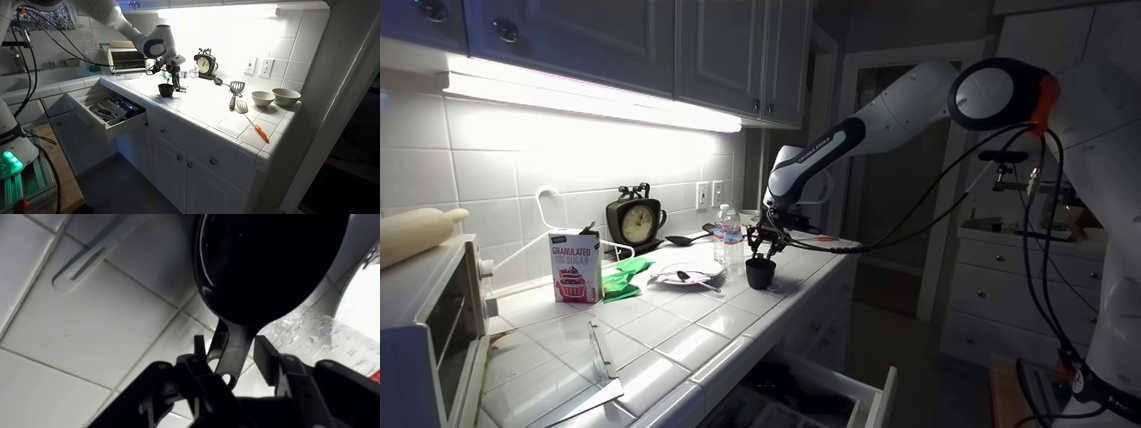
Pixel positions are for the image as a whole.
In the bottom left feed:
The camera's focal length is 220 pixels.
Can you tell if point column 119, row 324 is more than 30 cm away from the camera?
A. No
B. Yes
A.
What depth does the camera see point column 170, row 403 at?
A. 6.3 cm
B. 22.3 cm
C. 3.4 cm
D. 11.9 cm
D.
Is the camera closer to point column 149, row 374 than to point column 31, row 310?
A. No
B. Yes
B.
what depth is point column 133, row 291 at
A. 3.9 cm
B. 8.4 cm
C. 17.8 cm
D. 37.8 cm
C.
How far does the camera sit from point column 360, row 302?
A. 40.2 cm
B. 21.9 cm
B.
